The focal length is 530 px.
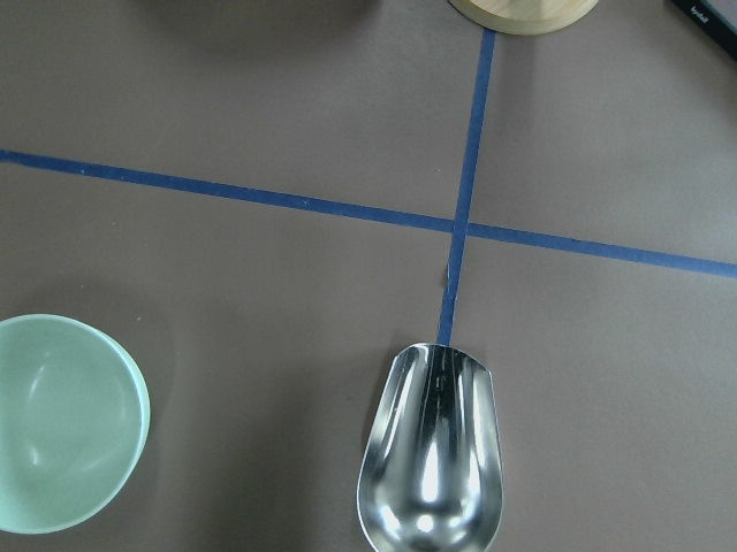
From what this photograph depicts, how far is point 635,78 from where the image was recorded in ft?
1.366

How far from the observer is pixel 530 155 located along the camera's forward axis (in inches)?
16.13

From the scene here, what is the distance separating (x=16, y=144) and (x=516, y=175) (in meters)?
0.381

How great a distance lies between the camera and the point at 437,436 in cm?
36.8

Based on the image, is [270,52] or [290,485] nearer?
[290,485]

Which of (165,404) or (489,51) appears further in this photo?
(489,51)

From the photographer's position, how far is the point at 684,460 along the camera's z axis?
0.392 m

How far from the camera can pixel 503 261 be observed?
1.320ft

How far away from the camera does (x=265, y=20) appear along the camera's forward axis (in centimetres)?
41.4

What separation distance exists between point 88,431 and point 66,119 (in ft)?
0.770

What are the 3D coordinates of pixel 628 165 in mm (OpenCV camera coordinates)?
(199, -84, 411)

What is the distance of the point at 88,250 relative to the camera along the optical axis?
0.397 m

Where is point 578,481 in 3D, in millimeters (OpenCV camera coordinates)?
(153, 152, 390)

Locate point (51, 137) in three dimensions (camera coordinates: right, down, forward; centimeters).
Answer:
(-24.2, -10.4, 40.3)

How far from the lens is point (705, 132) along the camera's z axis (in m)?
0.414

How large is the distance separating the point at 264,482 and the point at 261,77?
0.997ft

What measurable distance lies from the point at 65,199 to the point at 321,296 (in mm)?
206

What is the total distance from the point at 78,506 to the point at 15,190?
0.235 m

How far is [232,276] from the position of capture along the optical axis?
1.304 ft

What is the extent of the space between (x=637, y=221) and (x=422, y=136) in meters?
0.177
